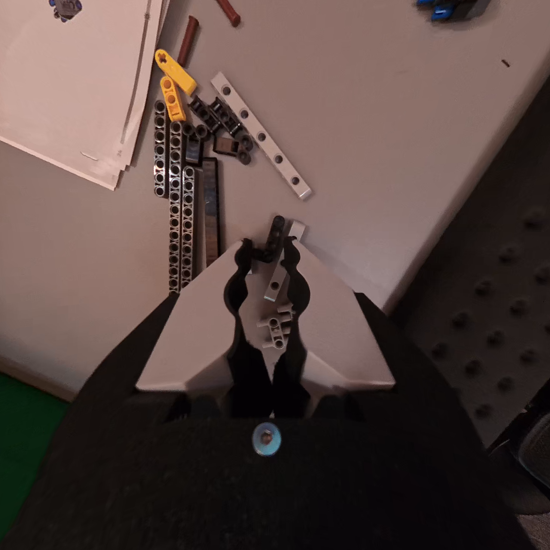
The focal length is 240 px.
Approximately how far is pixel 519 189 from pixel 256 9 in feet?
0.579

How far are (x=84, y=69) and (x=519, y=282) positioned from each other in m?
0.284

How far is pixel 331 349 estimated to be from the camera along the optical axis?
0.074 metres

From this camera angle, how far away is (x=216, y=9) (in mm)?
135

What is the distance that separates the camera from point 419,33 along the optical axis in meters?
0.134

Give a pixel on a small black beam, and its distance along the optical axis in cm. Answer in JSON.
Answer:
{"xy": [274, 236], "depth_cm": 15.4}

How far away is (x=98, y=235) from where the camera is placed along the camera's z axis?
0.166 meters

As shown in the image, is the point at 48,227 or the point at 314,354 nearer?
the point at 314,354

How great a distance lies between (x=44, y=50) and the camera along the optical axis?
0.461ft

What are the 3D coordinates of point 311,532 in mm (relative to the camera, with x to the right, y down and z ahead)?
(6, 41, 40)

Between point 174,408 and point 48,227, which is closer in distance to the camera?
point 174,408

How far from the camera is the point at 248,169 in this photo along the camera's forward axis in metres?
0.153

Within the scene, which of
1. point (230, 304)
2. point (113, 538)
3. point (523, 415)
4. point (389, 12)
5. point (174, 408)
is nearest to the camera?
point (113, 538)

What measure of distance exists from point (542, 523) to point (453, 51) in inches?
72.60

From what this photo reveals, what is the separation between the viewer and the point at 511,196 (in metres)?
0.133

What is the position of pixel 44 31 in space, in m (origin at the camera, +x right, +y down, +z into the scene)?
(-0.137, -0.144, 0.138)

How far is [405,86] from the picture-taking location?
140 millimetres

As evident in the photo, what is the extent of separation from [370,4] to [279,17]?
5.0 centimetres
